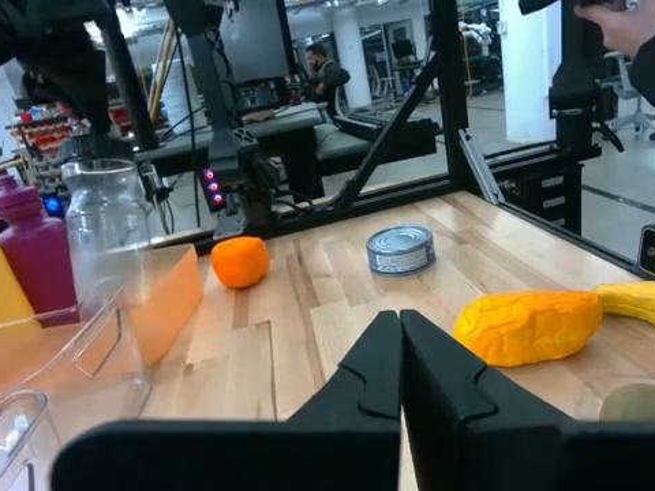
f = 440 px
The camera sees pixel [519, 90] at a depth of 3.515 m.
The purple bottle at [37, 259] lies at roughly 0.523 m from the camera.
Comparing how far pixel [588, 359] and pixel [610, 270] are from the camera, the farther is pixel [610, 270].
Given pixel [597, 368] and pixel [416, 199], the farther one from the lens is pixel [416, 199].
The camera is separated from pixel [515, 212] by 0.630 m.
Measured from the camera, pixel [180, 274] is 0.524 m away.
